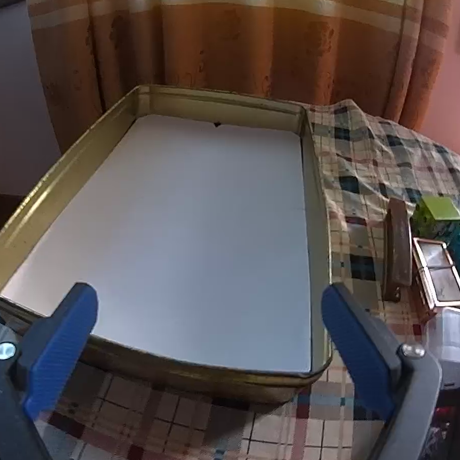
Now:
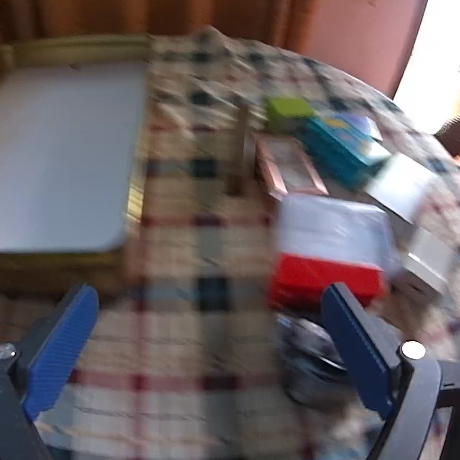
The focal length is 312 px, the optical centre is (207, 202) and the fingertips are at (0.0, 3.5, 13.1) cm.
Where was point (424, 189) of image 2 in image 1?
out of view
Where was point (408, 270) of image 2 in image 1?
out of view
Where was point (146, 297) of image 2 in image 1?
[310, 404]
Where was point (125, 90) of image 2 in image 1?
[279, 163]
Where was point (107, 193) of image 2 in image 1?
[289, 290]
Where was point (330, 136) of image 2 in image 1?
out of view
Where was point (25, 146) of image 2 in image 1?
[171, 211]
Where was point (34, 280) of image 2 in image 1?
[207, 385]
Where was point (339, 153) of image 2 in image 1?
out of view
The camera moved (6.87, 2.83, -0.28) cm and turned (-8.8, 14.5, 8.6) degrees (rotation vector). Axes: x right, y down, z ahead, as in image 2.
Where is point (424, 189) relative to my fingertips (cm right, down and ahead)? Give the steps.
Same point in image 1: out of view, so can't triangulate
Estimated depth ≈ 21.0 cm
Right of the camera ≈ 17.7 cm
Down from the camera ≈ -1.0 cm
From the fingertips = (right, down, depth) - fingertips = (17.7, -1.0, 21.0) - (0.0, 3.5, 13.1) = (17.7, -4.5, 7.9) cm
Between the fingers? no
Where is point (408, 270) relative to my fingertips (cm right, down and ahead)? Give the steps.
Same point in image 1: out of view, so can't triangulate
Estimated depth ≈ 17.0 cm
Right of the camera ≈ 13.2 cm
Down from the camera ≈ 4.5 cm
From the fingertips = (right, down, depth) - fingertips = (13.2, 4.5, 17.0) - (0.0, 3.5, 13.1) = (13.2, 1.0, 3.9) cm
Between the fingers? no
